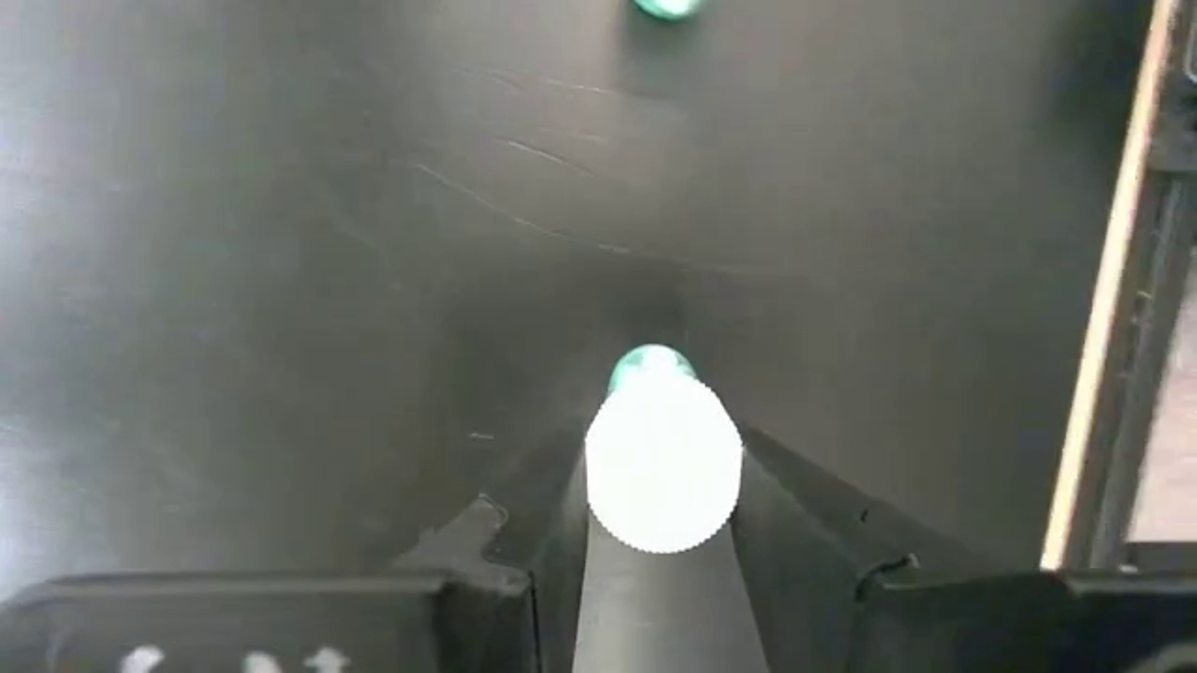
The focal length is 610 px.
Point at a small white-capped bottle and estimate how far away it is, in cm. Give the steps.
Position in the image: (663, 438)
Endpoints: (586, 449), (741, 449)
Apparent span = 741 - 586 = 155 px
True span: about 2.3 cm
Distance from the camera = focal length * true span / apparent span = 610 * 2.3 / 155 = 9.1 cm
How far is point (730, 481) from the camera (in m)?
0.090
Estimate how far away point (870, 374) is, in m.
0.176
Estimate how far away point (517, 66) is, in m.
0.163
